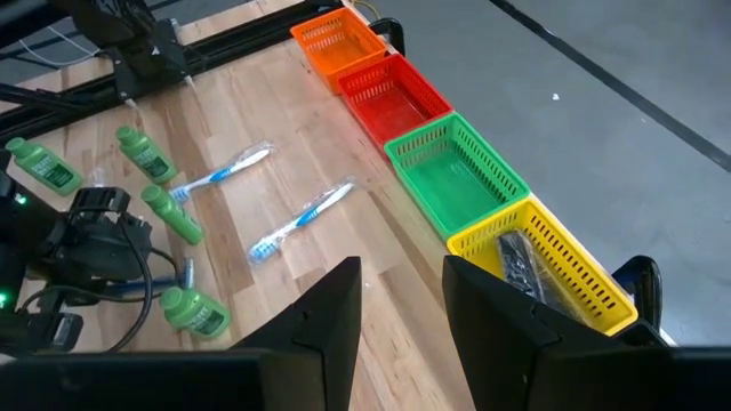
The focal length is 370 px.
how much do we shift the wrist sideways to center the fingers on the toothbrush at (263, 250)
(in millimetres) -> 147 mm left
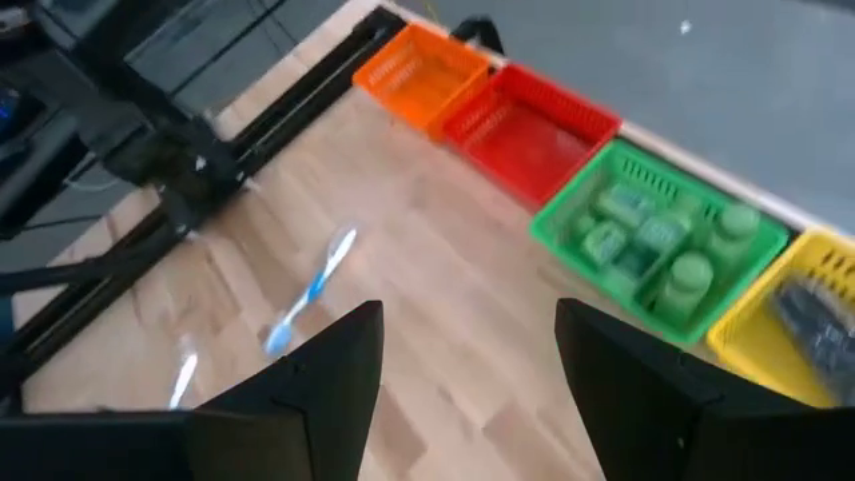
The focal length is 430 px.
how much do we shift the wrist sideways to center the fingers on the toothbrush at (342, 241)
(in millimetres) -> 121 mm left
